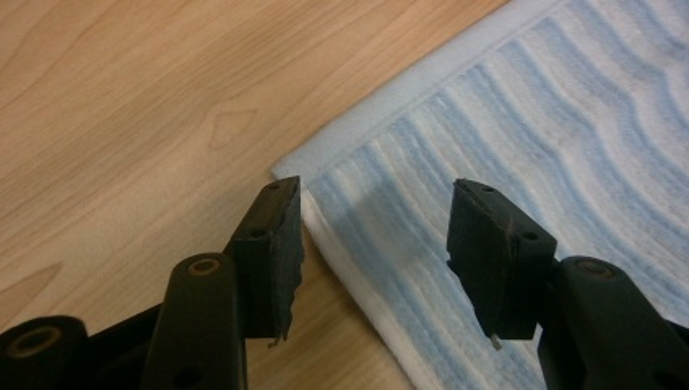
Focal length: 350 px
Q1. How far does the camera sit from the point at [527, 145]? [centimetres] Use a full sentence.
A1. The depth of the point at [527, 145] is 13.7 centimetres.

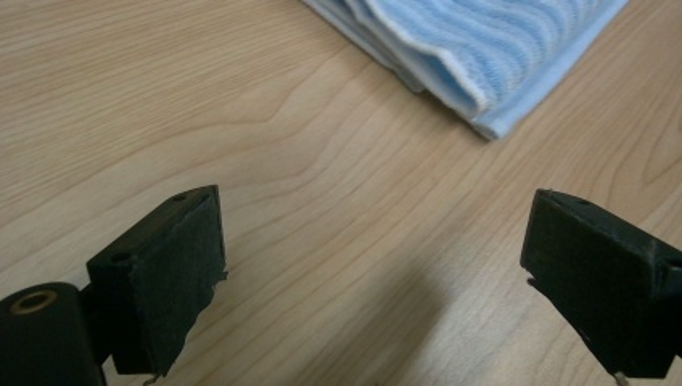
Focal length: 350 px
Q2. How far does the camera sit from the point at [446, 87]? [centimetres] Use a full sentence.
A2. The depth of the point at [446, 87] is 13.0 centimetres.

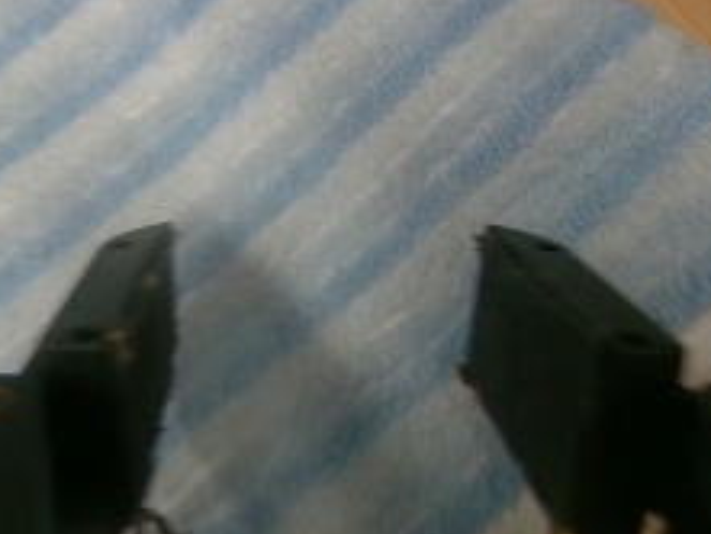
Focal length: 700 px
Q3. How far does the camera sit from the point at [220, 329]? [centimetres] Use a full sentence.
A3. The depth of the point at [220, 329] is 11.2 centimetres.

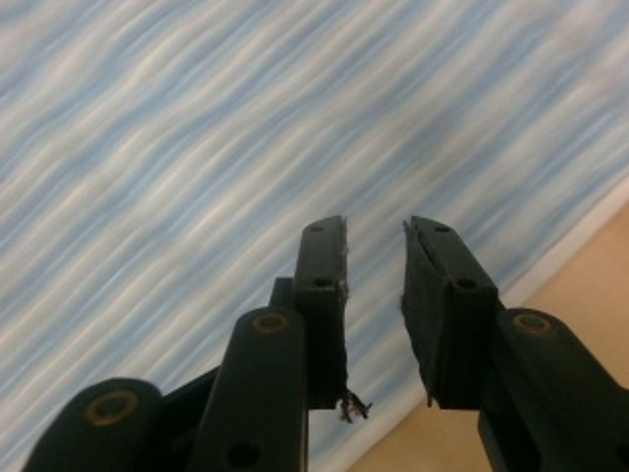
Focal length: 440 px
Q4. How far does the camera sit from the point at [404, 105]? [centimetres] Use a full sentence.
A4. The depth of the point at [404, 105] is 15.6 centimetres.

